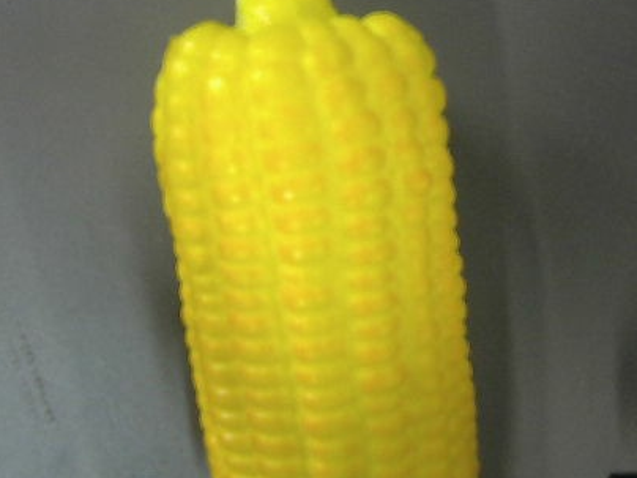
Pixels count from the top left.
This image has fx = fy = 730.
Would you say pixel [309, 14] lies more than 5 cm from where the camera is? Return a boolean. True
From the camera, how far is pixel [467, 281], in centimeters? 15.7 cm
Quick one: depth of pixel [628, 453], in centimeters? 16.9 cm
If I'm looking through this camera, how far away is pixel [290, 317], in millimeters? 115 mm
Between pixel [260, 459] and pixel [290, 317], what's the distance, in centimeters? 2.6 cm
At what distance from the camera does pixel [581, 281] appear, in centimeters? 15.9 cm
